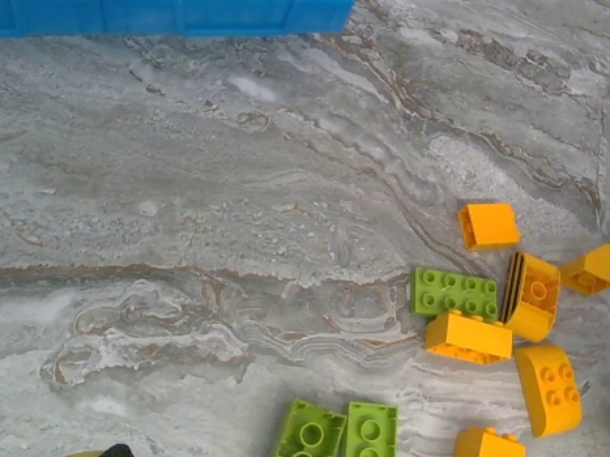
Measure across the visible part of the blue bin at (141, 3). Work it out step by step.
Actual size ≈ 14.9 cm
Edges: (103, 4), (352, 4)
Size in pixels = 352 − 103 = 249 px
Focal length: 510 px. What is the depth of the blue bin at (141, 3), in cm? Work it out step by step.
Distance from the camera = focal length × actual size / size in pixels = 510 × 14.9 / 249 = 30.5 cm
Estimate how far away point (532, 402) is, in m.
0.354
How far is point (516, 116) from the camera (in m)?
0.439
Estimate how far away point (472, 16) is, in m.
0.454
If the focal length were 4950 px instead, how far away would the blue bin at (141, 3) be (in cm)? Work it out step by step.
Distance from the camera = focal length × actual size / size in pixels = 4950 × 14.9 / 249 = 296.2 cm
